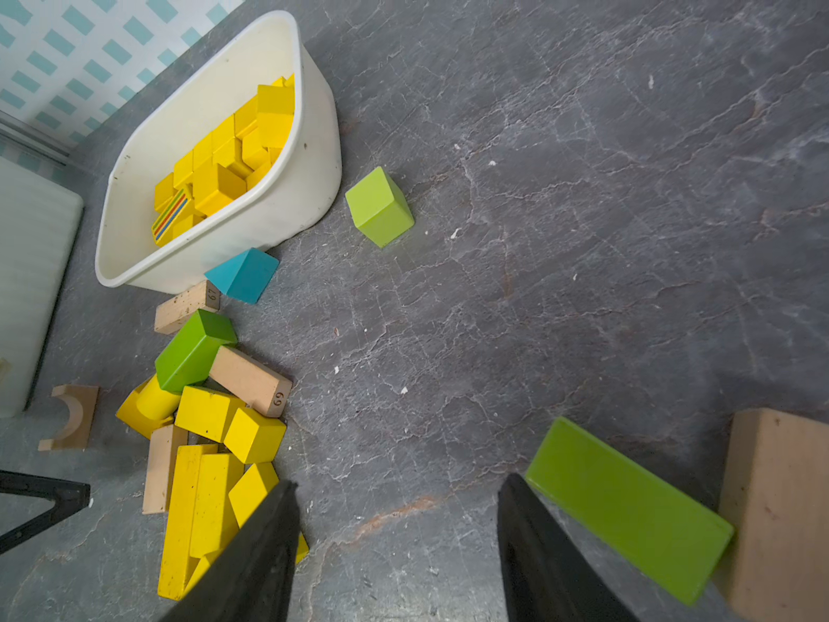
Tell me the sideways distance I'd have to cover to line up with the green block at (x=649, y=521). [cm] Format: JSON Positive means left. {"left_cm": -8.8}
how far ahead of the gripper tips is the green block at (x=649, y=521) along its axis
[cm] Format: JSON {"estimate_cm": 1.7}
